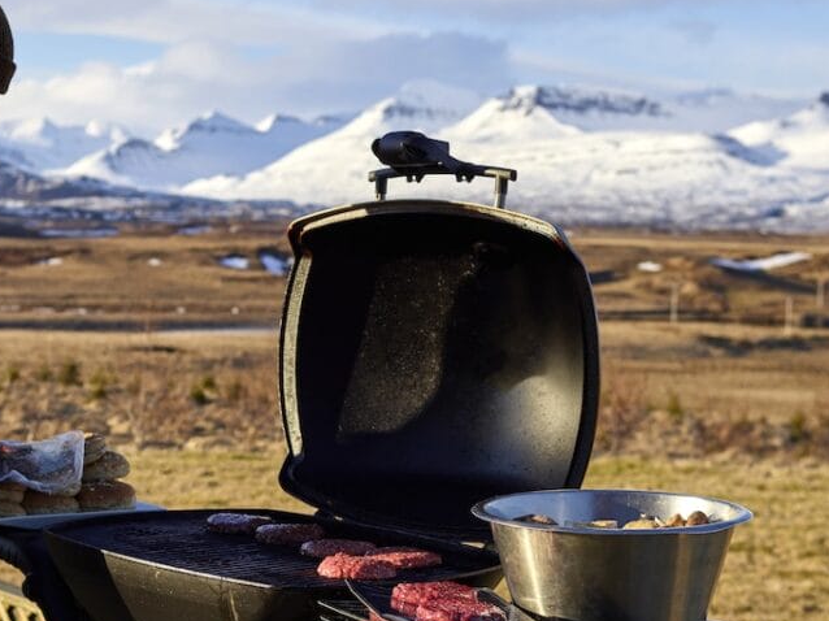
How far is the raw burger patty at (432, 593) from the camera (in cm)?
228.7
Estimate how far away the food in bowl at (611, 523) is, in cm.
227.9
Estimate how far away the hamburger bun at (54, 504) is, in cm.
333.8
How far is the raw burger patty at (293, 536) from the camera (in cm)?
298.2
